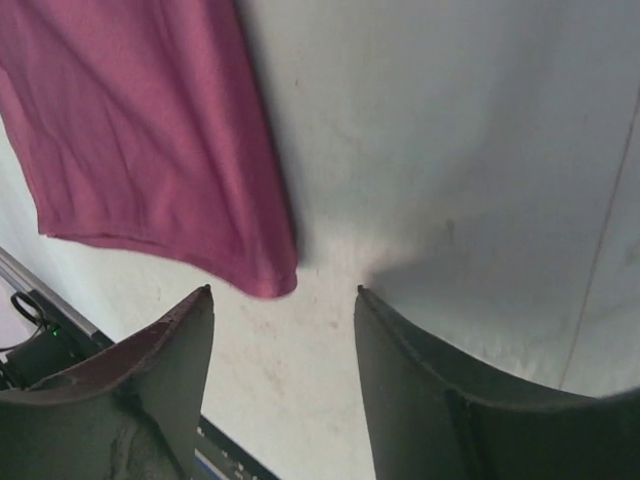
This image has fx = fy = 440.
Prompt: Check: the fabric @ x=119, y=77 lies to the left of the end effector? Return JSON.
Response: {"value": true}

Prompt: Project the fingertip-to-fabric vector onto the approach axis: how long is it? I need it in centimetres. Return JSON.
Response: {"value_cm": 7.5}

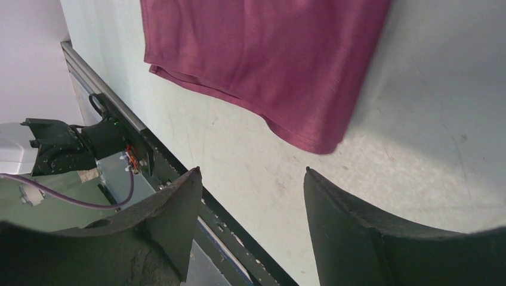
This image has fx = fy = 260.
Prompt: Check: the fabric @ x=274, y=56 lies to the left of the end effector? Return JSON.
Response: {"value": false}

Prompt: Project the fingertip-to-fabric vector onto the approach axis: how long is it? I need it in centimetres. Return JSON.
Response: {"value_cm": 8.0}

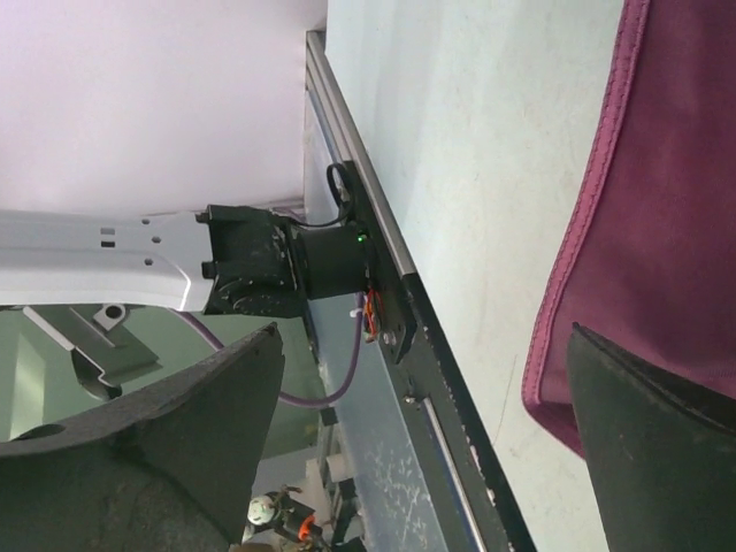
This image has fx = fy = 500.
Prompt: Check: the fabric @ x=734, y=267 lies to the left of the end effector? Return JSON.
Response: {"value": false}

